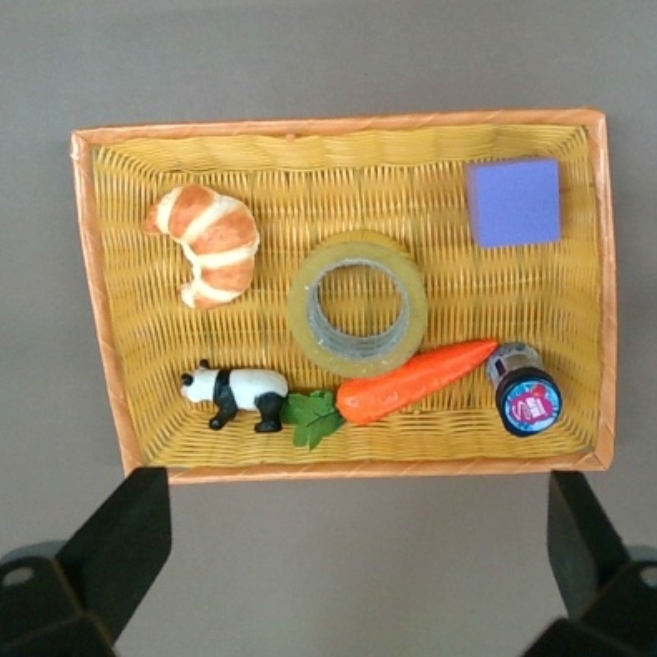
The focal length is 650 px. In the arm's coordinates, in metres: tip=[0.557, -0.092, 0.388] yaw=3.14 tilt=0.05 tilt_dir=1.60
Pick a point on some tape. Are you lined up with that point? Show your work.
Tape: at (348, 356)
Going straight down, the gripper lands at: (386, 272)
Error right in the picture ≈ -0.032 m
Error up in the picture ≈ -0.061 m
Picture right, in the arm's axes = (cos(yaw), sin(yaw)) = (cos(3.14), sin(3.14)) = (-1.000, 0.002)
Picture up, in the arm's axes = (-sin(yaw), cos(yaw)) = (-0.002, -1.000)
Move = error right × picture right + error up × picture up = -0.032 × (-1.000, 0.002) + (-0.061) × (-0.002, -1.000) = (0.032, 0.061) m
Goal = tip + move = (0.557, -0.092) + (0.032, 0.061) = (0.589, -0.031) m
Distance to move = √(0.032² + 0.061²) = 0.069 m
Lined up (within 0.02 m)? 0.069 ≥ 0.02, so no
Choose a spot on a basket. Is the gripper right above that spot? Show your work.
Basket: at (315, 178)
Going straight down, the gripper lands at: (386, 272)
Error right in the picture ≈ -0.058 m
Error up in the picture ≈ 0.081 m
Picture right, in the arm's axes = (cos(yaw), sin(yaw)) = (cos(3.14), sin(3.14)) = (-1.000, 0.002)
Picture up, in the arm's axes = (-sin(yaw), cos(yaw)) = (-0.002, -1.000)
Move = error right × picture right + error up × picture up = -0.058 × (-1.000, 0.002) + 0.081 × (-0.002, -1.000) = (0.058, -0.081) m
Goal = tip + move = (0.557, -0.092) + (0.058, -0.081) = (0.615, -0.173) m
Distance to move = √(0.058² + (-0.081)²) = 0.100 m
Lined up (within 0.02 m)? 0.100 ≥ 0.02, so no
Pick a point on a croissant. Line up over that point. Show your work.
Croissant: at (215, 228)
Going straight down, the gripper lands at: (386, 272)
Error right in the picture ≈ -0.130 m
Error up in the picture ≈ 0.045 m
Picture right, in the arm's axes = (cos(yaw), sin(yaw)) = (cos(3.14), sin(3.14)) = (-1.000, 0.002)
Picture up, in the arm's axes = (-sin(yaw), cos(yaw)) = (-0.002, -1.000)
Move = error right × picture right + error up × picture up = -0.130 × (-1.000, 0.002) + 0.045 × (-0.002, -1.000) = (0.130, -0.045) m
Goal = tip + move = (0.557, -0.092) + (0.130, -0.045) = (0.687, -0.137) m
Distance to move = √(0.130² + (-0.045)²) = 0.138 m
Lined up before the move (within 0.02 m)? 0.138 ≥ 0.02, so no
